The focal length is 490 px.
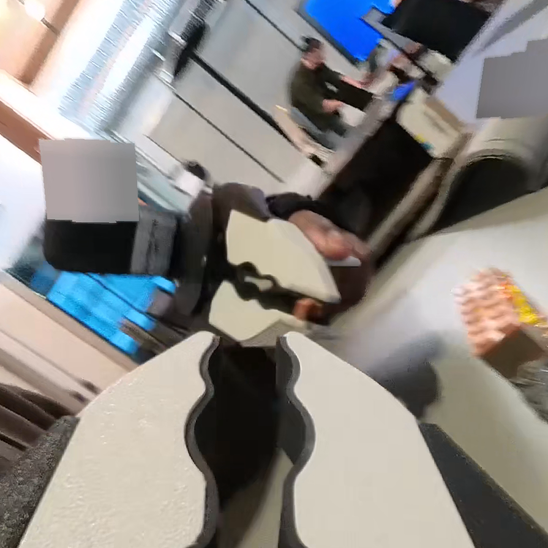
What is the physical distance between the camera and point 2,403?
372 mm

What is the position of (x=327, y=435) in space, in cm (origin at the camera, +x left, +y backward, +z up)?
(-1.0, -8.9, -3.1)

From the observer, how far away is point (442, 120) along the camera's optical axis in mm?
502

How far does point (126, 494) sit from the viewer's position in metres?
0.072

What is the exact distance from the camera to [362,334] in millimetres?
393

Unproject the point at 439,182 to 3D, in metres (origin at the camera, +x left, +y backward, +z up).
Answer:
(-0.139, -0.449, 0.071)

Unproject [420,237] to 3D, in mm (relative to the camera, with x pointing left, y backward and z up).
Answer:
(-122, -436, 25)

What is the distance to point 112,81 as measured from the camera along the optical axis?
479.6cm

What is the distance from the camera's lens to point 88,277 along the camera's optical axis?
183.83 inches

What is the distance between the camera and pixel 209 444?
364 mm

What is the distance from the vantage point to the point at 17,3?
3.933 m

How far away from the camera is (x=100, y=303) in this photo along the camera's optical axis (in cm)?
460.4
